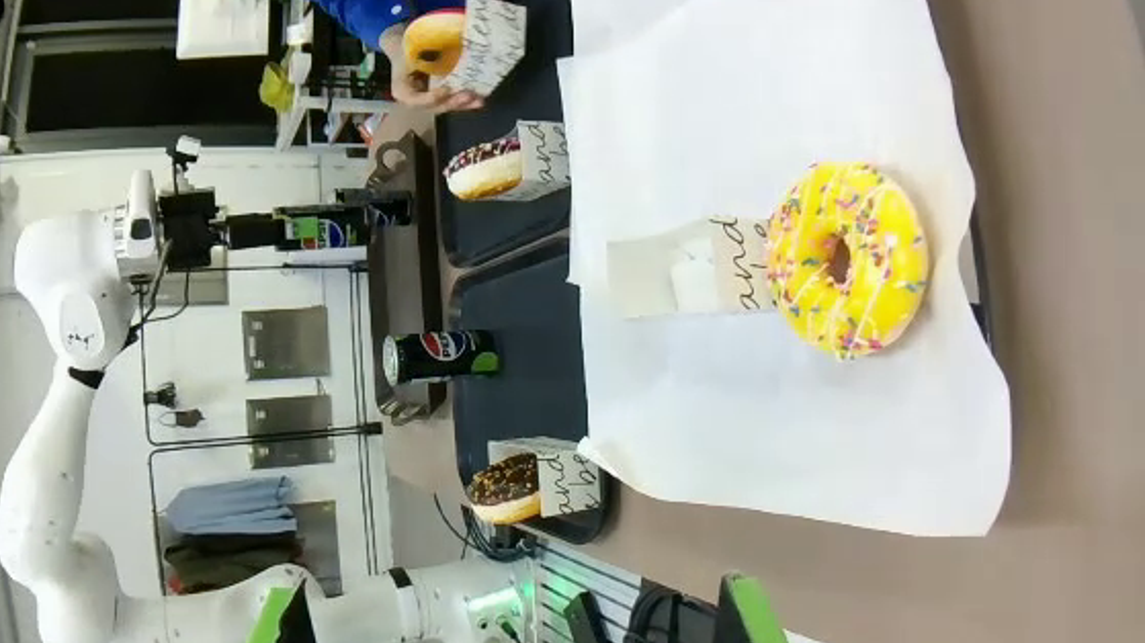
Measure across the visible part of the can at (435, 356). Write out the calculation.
Actual span: about 10.8 cm
Edges: (383, 360), (495, 353)
Span in the image = sqrt((495 - 383)^2 + (360 - 353)^2) = 112 px
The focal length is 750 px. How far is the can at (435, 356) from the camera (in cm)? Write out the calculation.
Distance from the camera = focal length * actual span / span in the image = 750 * 10.8 / 112 = 72.3 cm
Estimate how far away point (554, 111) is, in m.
0.593
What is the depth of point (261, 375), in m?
3.198
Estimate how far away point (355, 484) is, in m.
3.255
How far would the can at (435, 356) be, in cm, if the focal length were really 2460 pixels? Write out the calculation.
Distance from the camera = focal length * actual span / span in the image = 2460 * 10.8 / 112 = 237.2 cm
